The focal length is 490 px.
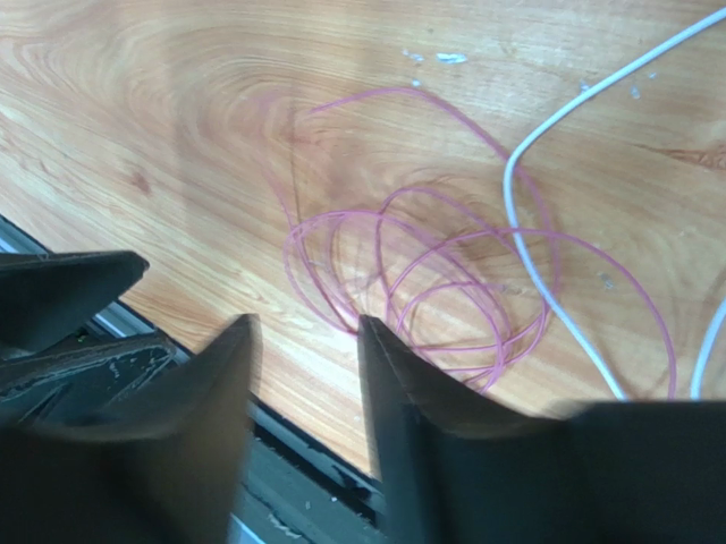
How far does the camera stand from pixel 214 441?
8.2cm

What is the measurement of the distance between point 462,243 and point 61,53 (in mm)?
253

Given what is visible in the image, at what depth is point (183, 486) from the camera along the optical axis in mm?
63

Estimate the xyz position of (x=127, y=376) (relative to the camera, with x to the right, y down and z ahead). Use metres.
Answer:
(-0.083, 0.037, 0.164)

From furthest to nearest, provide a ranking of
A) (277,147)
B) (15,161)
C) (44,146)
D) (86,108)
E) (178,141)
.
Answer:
(15,161)
(44,146)
(86,108)
(178,141)
(277,147)

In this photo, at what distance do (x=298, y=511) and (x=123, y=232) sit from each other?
221 millimetres

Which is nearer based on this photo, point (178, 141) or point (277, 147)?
point (277, 147)

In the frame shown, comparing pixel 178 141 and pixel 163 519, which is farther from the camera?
pixel 178 141

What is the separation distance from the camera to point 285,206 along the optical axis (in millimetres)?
212

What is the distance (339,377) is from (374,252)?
7.9 cm

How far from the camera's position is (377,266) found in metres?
0.20

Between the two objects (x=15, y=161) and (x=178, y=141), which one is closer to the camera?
(x=178, y=141)

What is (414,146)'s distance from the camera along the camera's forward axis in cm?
16.5

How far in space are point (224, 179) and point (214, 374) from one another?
0.15m

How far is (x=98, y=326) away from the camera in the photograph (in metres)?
0.40

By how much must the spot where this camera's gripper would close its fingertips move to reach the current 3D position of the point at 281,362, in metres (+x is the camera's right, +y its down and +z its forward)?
(-0.029, 0.033, 0.119)

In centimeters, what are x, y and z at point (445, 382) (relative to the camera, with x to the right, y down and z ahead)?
(1.5, 2.1, 9.4)

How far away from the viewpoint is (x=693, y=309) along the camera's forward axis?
0.14 meters

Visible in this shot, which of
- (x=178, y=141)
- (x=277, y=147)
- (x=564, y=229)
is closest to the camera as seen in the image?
(x=564, y=229)

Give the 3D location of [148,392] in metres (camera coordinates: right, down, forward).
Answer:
(-0.039, 0.022, 0.084)

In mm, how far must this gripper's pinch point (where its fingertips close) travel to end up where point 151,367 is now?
66

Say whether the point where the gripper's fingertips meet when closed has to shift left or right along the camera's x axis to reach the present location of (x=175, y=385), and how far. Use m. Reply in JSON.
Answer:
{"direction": "left", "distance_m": 0.018}

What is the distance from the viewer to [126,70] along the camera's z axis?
0.769 ft

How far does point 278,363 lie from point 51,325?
116 mm

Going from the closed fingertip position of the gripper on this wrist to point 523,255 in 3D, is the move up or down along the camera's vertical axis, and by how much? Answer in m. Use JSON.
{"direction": "up", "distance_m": 0.022}

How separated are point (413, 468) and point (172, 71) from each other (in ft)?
0.69

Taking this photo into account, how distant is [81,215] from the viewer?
33.8 centimetres
